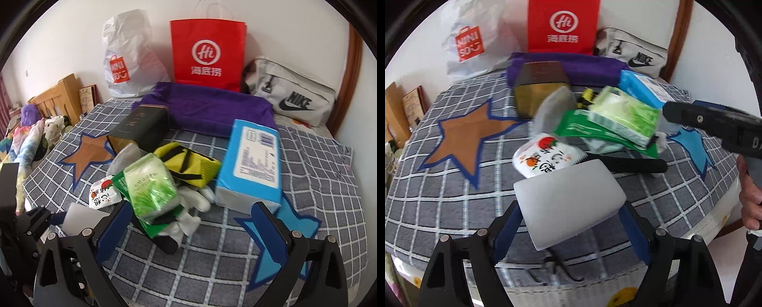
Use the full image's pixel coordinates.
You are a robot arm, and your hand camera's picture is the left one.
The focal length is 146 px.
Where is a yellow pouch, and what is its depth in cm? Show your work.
Position in the image: (191, 165)
Edge pixels: (153, 152), (214, 178)
Apparent span = sqrt((214 - 153)**2 + (178 - 152)**2) = 66 px
Real span ~ 10.6 cm
Depth = focal length * real span / apparent span = 146 * 10.6 / 66 = 23.4 cm
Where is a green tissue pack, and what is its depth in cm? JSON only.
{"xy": [151, 188], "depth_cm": 16.1}
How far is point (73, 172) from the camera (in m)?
0.246
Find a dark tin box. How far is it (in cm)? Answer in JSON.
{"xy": [141, 127], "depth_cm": 23.9}
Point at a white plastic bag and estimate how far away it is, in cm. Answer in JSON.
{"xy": [127, 59], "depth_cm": 33.0}
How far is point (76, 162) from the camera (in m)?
0.265
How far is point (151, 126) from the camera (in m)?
0.251
